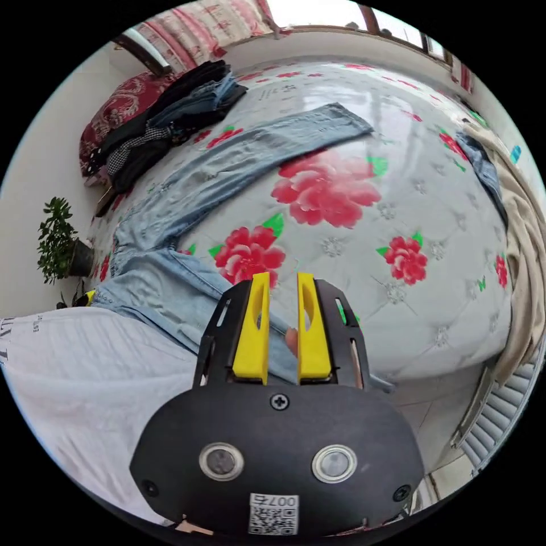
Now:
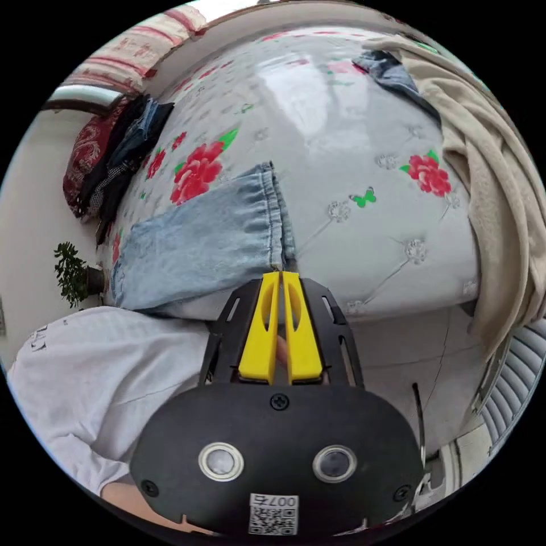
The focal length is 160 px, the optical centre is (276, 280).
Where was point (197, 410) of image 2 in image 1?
on the gripper
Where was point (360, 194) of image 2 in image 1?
[481, 281]
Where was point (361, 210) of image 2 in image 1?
[480, 294]
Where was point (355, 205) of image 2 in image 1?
[479, 289]
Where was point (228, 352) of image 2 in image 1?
on the gripper
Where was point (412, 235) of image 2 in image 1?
[494, 314]
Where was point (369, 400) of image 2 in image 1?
on the gripper
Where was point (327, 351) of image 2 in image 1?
on the gripper
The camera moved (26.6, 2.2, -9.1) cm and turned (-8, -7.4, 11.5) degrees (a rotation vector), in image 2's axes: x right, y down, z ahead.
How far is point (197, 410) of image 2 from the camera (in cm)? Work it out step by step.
Match in image 1: it moves with the camera, so can't triangulate
Depth by eye ≈ 4.0 cm
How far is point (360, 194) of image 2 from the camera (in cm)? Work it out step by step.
Match in image 1: (481, 281)
Lens distortion: too large to triangulate
Depth by eye ≈ 17.1 cm
